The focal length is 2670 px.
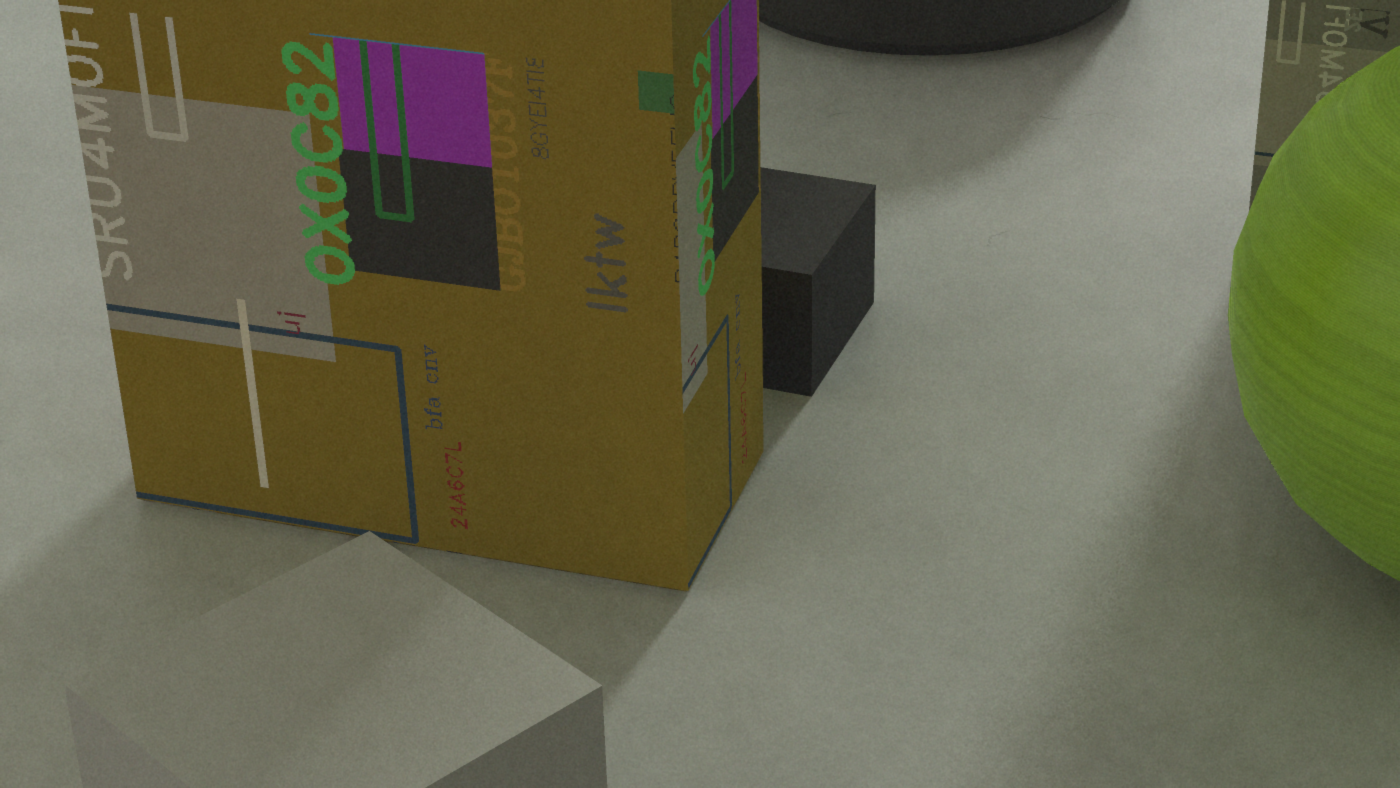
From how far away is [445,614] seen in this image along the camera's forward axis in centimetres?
30.5

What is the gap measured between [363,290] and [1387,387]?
138mm

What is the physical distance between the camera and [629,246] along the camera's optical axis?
0.352 meters

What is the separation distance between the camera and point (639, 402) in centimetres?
36.4

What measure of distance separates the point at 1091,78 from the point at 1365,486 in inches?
7.61

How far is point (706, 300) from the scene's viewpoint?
1.202 ft

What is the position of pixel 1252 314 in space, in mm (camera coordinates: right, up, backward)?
(74, 11, -357)

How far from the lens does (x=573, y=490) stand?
1.233ft

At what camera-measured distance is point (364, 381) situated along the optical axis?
377 mm

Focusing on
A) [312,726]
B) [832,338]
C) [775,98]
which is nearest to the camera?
[312,726]

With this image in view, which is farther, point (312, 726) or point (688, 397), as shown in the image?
point (688, 397)

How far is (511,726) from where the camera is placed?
0.287 meters

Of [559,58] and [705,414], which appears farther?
[705,414]

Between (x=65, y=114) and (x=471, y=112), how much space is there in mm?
195

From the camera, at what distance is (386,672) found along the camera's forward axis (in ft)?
0.971

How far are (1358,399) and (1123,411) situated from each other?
81mm

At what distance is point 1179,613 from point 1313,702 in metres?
0.025

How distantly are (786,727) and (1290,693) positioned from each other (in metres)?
0.068

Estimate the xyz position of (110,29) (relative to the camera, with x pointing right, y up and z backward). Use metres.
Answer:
(-0.079, 0.049, -0.359)

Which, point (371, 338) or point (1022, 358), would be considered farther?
point (1022, 358)

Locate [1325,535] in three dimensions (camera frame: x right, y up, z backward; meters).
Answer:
(0.091, -0.021, -0.388)

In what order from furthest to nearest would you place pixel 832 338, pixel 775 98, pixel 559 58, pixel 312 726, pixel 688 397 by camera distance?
1. pixel 775 98
2. pixel 832 338
3. pixel 688 397
4. pixel 559 58
5. pixel 312 726

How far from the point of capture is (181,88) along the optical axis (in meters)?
0.361
